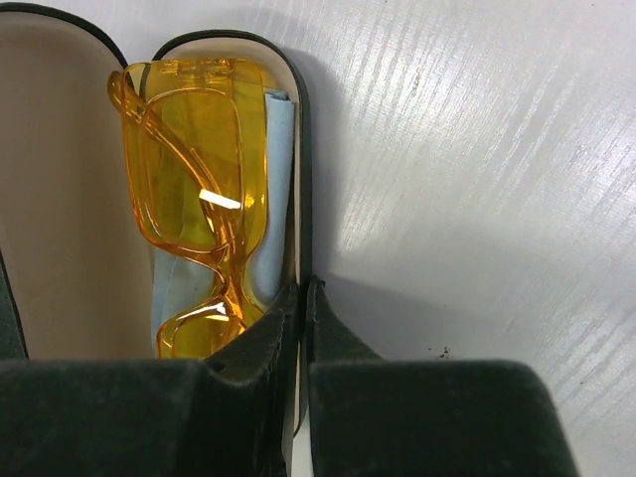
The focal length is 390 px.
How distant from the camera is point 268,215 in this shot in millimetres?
124

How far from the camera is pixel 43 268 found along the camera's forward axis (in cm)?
14.7

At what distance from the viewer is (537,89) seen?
0.104m

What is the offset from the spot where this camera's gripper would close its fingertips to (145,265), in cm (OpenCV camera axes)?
(-6.6, -0.9, 1.0)

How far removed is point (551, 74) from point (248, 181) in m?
0.089

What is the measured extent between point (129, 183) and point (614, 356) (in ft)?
0.521

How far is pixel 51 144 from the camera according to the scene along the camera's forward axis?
0.465ft

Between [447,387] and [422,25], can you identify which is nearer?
[447,387]

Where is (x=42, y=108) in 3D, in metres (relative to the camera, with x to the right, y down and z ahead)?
(-0.100, -0.047, 0.138)

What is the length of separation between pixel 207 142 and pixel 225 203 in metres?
0.020

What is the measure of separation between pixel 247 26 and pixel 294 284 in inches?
3.63

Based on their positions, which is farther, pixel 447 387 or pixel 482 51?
pixel 482 51

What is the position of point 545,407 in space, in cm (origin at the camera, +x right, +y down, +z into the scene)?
(1.9, 1.4, 3.2)

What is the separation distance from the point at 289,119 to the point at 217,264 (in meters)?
0.053

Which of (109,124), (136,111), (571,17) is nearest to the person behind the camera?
(571,17)

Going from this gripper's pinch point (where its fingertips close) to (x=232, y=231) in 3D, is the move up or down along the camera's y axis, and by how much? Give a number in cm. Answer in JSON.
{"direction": "up", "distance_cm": 2.3}

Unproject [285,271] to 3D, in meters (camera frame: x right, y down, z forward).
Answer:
(-0.012, 0.011, 0.135)

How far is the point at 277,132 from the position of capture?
0.391ft

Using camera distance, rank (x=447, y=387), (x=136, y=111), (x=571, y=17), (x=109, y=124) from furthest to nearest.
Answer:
(x=109, y=124) > (x=136, y=111) > (x=571, y=17) > (x=447, y=387)

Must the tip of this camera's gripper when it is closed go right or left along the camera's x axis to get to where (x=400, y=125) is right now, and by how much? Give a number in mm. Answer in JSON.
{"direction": "right", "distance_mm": 31}

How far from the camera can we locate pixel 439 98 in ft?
0.377

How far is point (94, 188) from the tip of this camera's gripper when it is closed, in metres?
0.091

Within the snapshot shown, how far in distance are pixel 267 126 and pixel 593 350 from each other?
0.385ft

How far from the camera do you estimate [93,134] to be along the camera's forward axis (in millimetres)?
146

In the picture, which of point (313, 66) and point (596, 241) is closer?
point (596, 241)

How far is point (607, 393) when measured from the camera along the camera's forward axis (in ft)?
0.375

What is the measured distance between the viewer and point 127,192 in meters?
0.152
